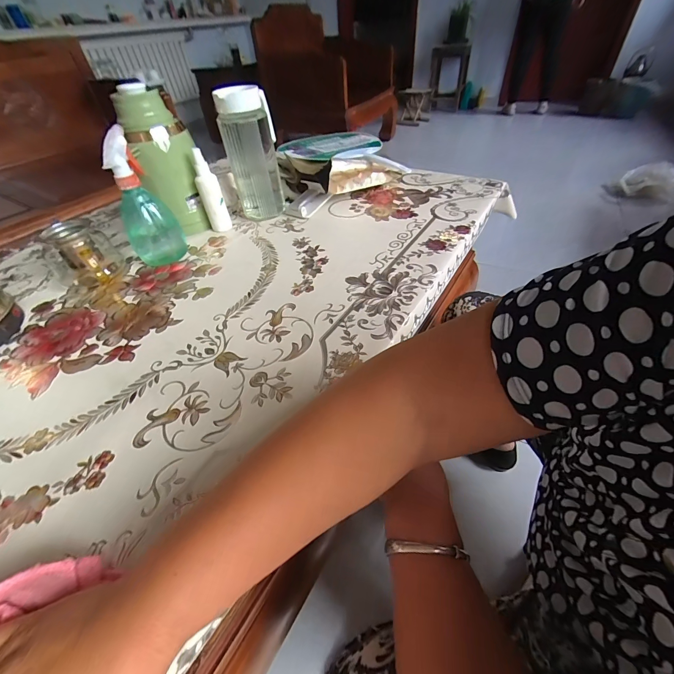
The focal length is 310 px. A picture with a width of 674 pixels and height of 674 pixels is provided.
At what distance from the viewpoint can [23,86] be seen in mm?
1299

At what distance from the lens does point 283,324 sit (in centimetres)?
41.1

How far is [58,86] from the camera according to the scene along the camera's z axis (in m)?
1.381

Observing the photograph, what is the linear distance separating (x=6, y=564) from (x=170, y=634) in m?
0.175

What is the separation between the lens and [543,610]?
318mm

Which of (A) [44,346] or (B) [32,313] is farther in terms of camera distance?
(B) [32,313]

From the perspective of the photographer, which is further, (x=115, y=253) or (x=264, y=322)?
(x=115, y=253)

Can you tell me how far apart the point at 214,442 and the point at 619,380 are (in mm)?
309

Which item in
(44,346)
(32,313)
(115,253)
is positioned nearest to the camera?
(44,346)

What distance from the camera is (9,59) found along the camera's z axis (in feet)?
4.100

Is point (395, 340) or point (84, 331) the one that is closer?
point (395, 340)

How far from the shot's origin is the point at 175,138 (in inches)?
20.34

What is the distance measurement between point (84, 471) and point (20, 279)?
17.96 inches

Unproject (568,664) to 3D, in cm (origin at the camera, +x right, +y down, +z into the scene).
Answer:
(19.7, 27.9, 26.6)

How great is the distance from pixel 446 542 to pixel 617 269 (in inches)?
8.71

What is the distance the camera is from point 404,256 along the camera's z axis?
0.502 meters

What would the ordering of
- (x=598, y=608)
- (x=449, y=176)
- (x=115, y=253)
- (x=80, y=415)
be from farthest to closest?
(x=449, y=176)
(x=115, y=253)
(x=80, y=415)
(x=598, y=608)

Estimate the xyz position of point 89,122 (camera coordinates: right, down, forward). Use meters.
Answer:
(-1.179, -1.022, 1.492)

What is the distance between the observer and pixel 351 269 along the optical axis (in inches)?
18.96

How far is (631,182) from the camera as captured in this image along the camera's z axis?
5.231ft

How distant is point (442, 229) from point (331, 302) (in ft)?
0.870

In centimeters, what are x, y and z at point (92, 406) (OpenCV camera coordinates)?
(-26.5, 7.6, 33.9)

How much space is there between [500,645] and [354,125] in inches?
105.61
